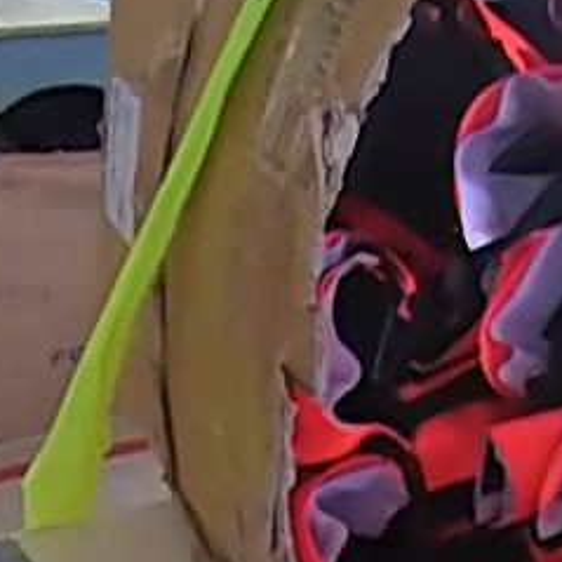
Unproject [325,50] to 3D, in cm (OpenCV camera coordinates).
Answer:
(1.9, -10.0, 59.7)

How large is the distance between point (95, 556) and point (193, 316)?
235 millimetres

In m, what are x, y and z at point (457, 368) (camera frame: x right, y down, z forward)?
(0.093, 0.046, 0.723)

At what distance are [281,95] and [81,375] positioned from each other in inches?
9.63

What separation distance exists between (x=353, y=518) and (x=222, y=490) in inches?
3.10

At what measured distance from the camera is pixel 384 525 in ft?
2.319

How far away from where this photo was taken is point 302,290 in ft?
1.893

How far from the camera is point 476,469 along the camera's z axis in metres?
0.698

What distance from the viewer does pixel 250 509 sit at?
71.5 cm

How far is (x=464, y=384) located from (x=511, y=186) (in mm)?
128

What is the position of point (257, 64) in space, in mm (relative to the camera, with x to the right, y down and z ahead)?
(-12, -105, 661)

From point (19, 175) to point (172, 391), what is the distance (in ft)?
5.788

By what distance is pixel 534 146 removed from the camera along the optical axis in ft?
2.045

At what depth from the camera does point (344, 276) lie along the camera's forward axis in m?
0.637

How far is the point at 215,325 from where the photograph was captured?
28.47 inches

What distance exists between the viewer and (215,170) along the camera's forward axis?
70.8cm

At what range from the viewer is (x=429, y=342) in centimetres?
75.5

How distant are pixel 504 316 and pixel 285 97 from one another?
0.516 ft
